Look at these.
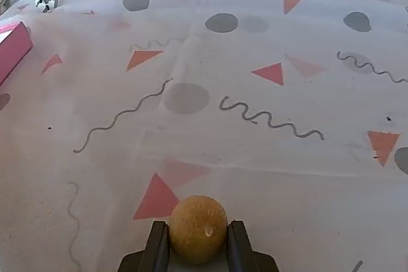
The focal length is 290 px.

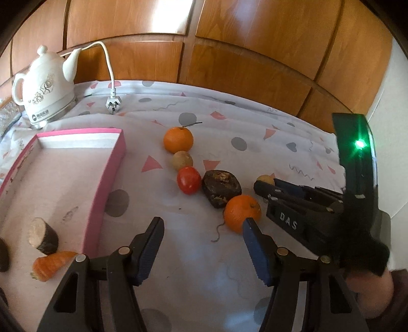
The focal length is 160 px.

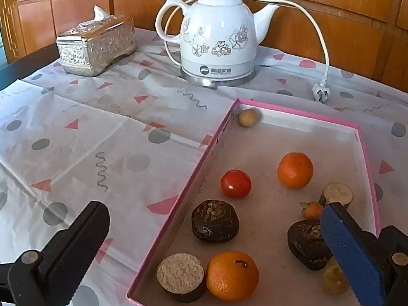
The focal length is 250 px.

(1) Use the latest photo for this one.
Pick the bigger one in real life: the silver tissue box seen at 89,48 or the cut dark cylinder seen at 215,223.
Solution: the silver tissue box
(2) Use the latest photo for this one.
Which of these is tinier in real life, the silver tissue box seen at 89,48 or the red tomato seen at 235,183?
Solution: the red tomato
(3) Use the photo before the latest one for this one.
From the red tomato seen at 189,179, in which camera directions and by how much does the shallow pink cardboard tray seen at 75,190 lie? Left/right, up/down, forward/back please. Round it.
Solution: left 0.13m / down 0.01m / back 0.03m
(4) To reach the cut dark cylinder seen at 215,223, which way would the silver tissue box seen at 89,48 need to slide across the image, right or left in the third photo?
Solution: right
